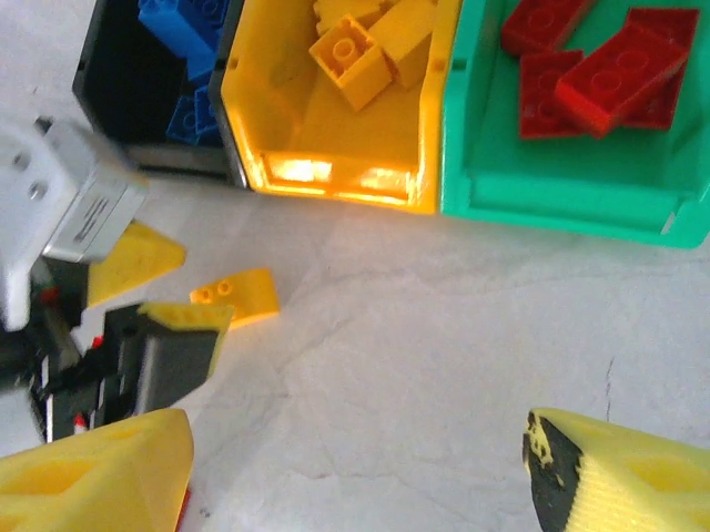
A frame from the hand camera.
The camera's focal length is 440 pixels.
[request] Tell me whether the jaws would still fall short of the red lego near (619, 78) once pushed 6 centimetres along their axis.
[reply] yes
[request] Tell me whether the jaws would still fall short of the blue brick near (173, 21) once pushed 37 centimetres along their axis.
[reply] no
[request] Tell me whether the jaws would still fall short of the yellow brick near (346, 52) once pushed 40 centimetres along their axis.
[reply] no
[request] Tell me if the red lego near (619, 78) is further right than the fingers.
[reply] yes
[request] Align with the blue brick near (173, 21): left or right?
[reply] It's left for the blue brick near (173, 21).
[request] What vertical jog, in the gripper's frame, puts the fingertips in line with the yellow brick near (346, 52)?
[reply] The gripper should go 7.3 centimetres up.
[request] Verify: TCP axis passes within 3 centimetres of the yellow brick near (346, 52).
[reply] no
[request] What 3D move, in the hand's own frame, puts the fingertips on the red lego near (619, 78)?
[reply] Using the gripper's own axes, the move from the fingertips to the red lego near (619, 78) is 12.5 centimetres right, 6.3 centimetres up and 15.5 centimetres forward.
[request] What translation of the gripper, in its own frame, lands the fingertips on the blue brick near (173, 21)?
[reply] It's 11.5 centimetres left, 9.2 centimetres up and 24.9 centimetres forward in the gripper's frame.
